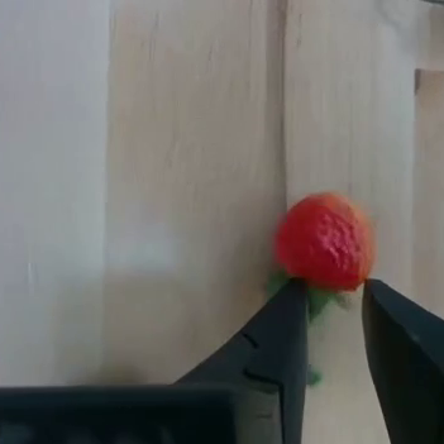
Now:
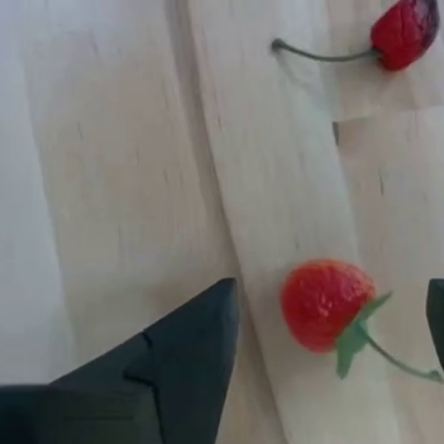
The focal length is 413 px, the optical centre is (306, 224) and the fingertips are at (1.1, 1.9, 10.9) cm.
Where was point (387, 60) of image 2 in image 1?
out of view
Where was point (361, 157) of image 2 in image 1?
[436, 111]
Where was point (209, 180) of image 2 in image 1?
[275, 97]
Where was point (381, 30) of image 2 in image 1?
out of view
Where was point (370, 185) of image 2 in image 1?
[438, 142]
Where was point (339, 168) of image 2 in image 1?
[412, 117]
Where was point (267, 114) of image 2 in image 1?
[349, 44]
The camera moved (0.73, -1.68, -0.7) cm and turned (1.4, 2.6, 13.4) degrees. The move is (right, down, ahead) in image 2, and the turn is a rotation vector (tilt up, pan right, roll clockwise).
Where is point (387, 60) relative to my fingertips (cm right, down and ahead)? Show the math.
Match in image 1: out of view, so can't triangulate
Estimated depth ~ 12.7 cm
Right of the camera = (x - centre x) * depth / focal length = (387 - 306) * 12.7 / 413 = 2.5 cm
Down from the camera = (y - centre y) * depth / focal length = (60 - 224) * 12.7 / 413 = -5.0 cm
Offset = (right, down, depth) - fingertips = (2.5, -5.0, 12.7) - (1.1, 1.9, 10.9) = (1.4, -6.9, 1.8) cm
If I closed now, would that point be between the fingertips? no
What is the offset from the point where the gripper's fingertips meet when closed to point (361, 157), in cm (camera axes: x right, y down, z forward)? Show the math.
Match in image 1: (436, 111)
Lens distortion: small
Corrected for the turn = (436, 111) rotated by (-1.4, -2.6, -13.4) degrees = (387, 99)
Disparity in y = 99 - 157 = -58 px
Pixels from centre = 99 - 224 = -125 px
Depth = (focal length * move down - pixels from centre * move ahead) / disparity = (413 * (-1.68) - (-125) * (-0.7)) / (-58) = (-693.84 - 87.5) / (-58) = -781.34 / (-58) = 13.5 cm
Right of the camera = (x - centre x) * depth / focal length = (361 - 306) * 13.5 / 413 = 1.8 cm
Down from the camera = (y - centre y) * depth / focal length = (157 - 224) * 13.5 / 413 = -2.2 cm
Offset = (right, down, depth) - fingertips = (1.8, -2.2, 13.5) - (1.1, 1.9, 10.9) = (0.7, -4.1, 2.6) cm
If I closed now, would that point be between the fingertips? no
